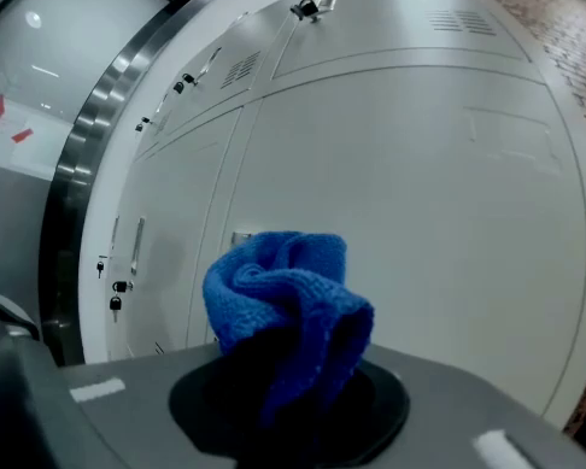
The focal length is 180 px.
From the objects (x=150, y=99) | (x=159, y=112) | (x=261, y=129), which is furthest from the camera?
(x=150, y=99)

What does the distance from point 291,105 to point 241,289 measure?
0.527ft

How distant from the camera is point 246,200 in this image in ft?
0.489

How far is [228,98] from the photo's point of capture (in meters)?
0.212

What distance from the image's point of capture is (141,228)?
28.0 centimetres

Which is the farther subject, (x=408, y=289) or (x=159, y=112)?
(x=159, y=112)

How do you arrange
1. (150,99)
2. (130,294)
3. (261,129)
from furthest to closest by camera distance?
(150,99)
(130,294)
(261,129)

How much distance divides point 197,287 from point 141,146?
591 millimetres

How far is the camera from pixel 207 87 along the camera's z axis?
269 mm

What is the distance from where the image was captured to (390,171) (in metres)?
0.097

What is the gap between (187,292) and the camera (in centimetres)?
17.1

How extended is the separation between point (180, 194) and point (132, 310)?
0.255 m

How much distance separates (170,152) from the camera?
0.906ft

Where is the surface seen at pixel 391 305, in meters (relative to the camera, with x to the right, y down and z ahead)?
(0.051, 0.037, 0.084)

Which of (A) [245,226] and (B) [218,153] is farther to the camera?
(B) [218,153]

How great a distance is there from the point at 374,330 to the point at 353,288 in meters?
0.026

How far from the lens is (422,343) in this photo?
0.072 metres

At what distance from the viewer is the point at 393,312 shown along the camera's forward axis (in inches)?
3.25

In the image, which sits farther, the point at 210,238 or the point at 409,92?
the point at 210,238

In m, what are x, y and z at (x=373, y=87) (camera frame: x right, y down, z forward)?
(0.060, -0.112, 0.110)

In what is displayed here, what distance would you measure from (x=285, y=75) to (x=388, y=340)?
0.826ft

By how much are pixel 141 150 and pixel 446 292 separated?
0.711 m

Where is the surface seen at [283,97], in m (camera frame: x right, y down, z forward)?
(-0.009, -0.135, 0.155)
